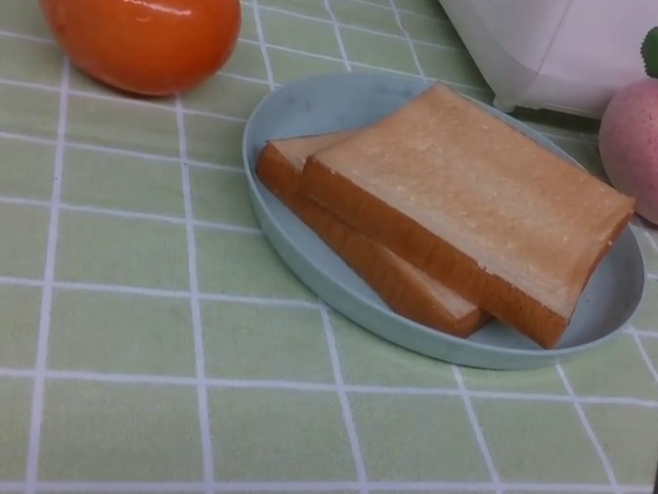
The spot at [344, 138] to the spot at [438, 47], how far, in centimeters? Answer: It comes to 20 cm.
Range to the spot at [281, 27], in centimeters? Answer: Somewhere near 50 cm.
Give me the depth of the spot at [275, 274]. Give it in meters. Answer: The depth is 0.34 m.
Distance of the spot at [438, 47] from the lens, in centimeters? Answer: 56 cm, roughly.
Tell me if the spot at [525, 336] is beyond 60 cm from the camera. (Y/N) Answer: N
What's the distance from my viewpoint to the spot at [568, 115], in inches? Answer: Approximately 21 in.
